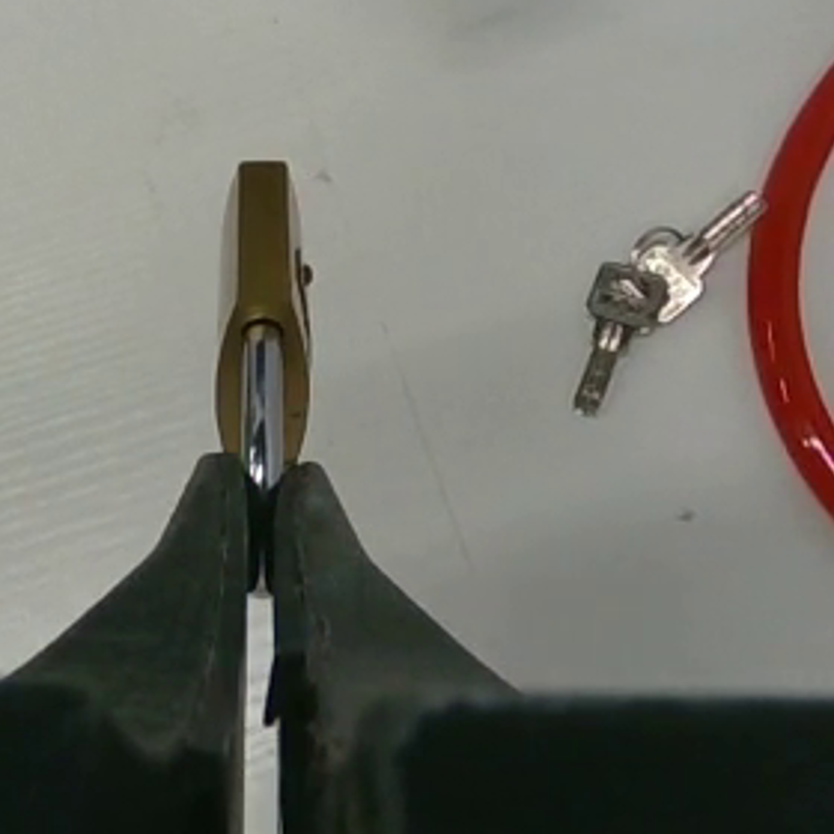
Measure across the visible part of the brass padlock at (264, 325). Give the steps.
Real size ≈ 1.1 cm
Opposite edges: (221, 323), (307, 327)
Size in the image = sqrt((307 - 221)^2 + (327 - 323)^2) = 86 px
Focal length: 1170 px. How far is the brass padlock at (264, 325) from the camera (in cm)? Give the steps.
Distance = focal length * real size / size in the image = 1170 * 1.1 / 86 = 15.0 cm
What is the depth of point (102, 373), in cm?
30.8
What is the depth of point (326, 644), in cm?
8.8
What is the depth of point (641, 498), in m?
0.290
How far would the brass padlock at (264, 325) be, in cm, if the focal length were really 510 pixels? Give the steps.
Distance = focal length * real size / size in the image = 510 * 1.1 / 86 = 6.5 cm
